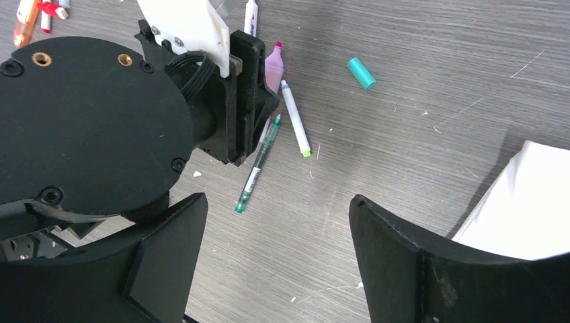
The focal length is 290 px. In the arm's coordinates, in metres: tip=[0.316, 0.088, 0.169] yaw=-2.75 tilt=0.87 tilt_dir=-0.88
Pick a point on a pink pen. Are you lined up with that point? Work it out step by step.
Pink pen: at (273, 60)
Spot straight below the gripper: (329, 173)
Offset right in the image ≈ -0.054 m
Offset up in the image ≈ 0.114 m
Image right, in the arm's axes = (cos(yaw), sin(yaw)) = (cos(-2.75), sin(-2.75)) = (-0.924, -0.382)
Image up, in the arm's axes = (-sin(yaw), cos(yaw)) = (0.382, -0.924)
Move = offset right × image right + offset up × image up = -0.054 × (-0.924, -0.382) + 0.114 × (0.382, -0.924) = (0.093, -0.085) m
Target = tip + move = (0.316, 0.088) + (0.093, -0.085) = (0.409, 0.003) m
Length of the move = √(0.093² + (-0.085)²) = 0.126 m
Lined up (within 0.02 m)? 0.126 ≥ 0.02, so no
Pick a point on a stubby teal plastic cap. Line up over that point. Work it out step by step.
Stubby teal plastic cap: at (355, 65)
Spot straight below the gripper: (329, 173)
Offset right in the image ≈ 0.026 m
Offset up in the image ≈ 0.102 m
Image right, in the arm's axes = (cos(yaw), sin(yaw)) = (cos(-2.75), sin(-2.75)) = (-0.924, -0.382)
Image up, in the arm's axes = (-sin(yaw), cos(yaw)) = (0.382, -0.924)
Move = offset right × image right + offset up × image up = 0.026 × (-0.924, -0.382) + 0.102 × (0.382, -0.924) = (0.015, -0.104) m
Target = tip + move = (0.316, 0.088) + (0.015, -0.104) = (0.331, -0.016) m
Length of the move = √(0.015² + (-0.104)²) = 0.105 m
Lined up to begin with (within 0.02 m)? 0.105 ≥ 0.02, so no
